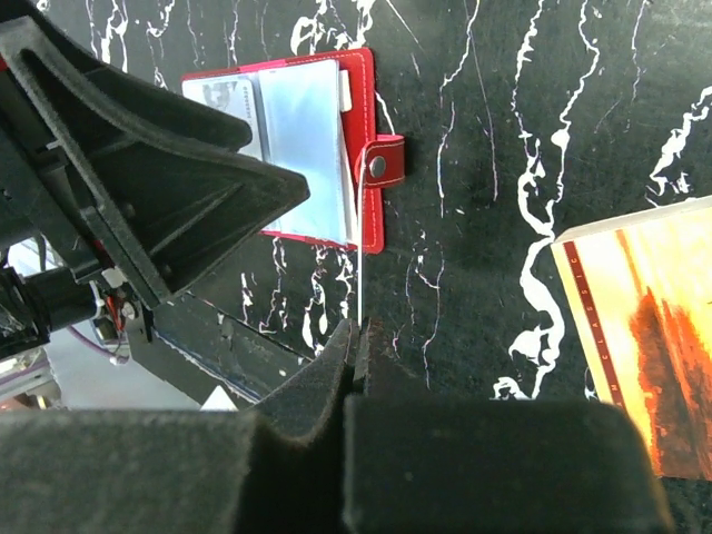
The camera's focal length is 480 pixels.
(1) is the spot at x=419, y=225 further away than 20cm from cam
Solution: Yes
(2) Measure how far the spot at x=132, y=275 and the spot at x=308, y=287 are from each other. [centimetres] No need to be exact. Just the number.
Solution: 15
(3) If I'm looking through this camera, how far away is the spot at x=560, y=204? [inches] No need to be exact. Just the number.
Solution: 8
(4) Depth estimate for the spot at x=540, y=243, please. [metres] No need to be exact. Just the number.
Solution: 0.21
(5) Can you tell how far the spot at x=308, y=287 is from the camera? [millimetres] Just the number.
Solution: 321
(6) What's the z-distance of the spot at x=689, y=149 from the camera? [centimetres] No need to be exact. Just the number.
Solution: 16
